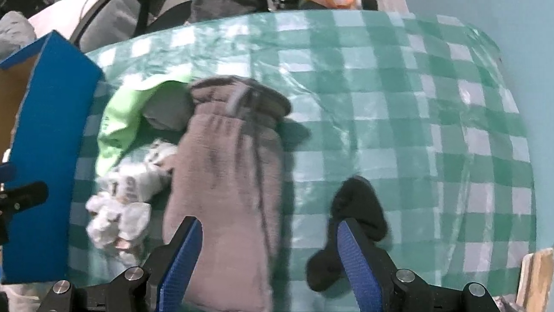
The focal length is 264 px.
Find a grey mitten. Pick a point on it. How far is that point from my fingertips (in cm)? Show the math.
Where the fingertips would meet: at (270, 230), depth ≈ 12.9 cm
Grey mitten: at (228, 196), depth ≈ 20.8 cm
Forward = object depth - fingertip depth = 20.8 - 12.9 = 7.9 cm
Right of the fingertips ≈ -3.3 cm
Down from the fingertips ≈ -0.5 cm
Total distance = sqrt(forward^2 + right^2 + down^2) = sqrt(7.9^2 + (-3.3)^2 + (-0.5)^2) = 8.6 cm
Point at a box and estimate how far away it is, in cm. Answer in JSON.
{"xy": [51, 154], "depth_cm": 24.0}
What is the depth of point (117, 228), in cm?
22.0
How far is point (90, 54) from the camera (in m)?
0.34
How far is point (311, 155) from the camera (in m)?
0.24
